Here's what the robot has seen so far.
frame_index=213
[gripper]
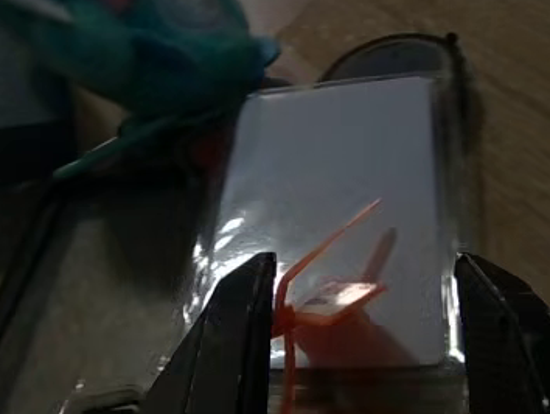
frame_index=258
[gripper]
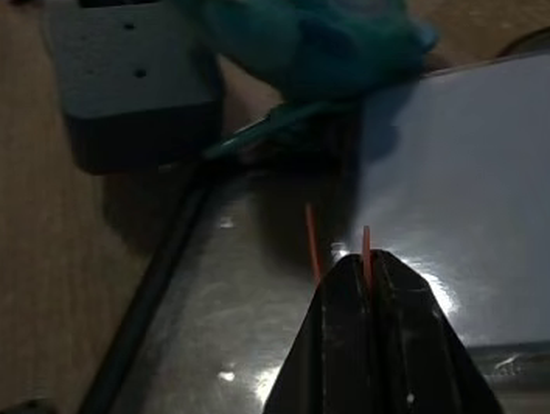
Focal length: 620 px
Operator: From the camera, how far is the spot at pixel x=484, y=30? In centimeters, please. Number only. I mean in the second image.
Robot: 22.2
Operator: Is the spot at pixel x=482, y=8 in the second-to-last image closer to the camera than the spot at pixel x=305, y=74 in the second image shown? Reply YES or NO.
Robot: NO.
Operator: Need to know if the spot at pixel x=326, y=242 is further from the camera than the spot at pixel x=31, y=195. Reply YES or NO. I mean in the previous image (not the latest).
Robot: NO.
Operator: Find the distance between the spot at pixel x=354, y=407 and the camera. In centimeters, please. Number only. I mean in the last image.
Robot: 6.8
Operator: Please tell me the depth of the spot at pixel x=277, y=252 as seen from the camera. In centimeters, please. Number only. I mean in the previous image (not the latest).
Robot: 15.0
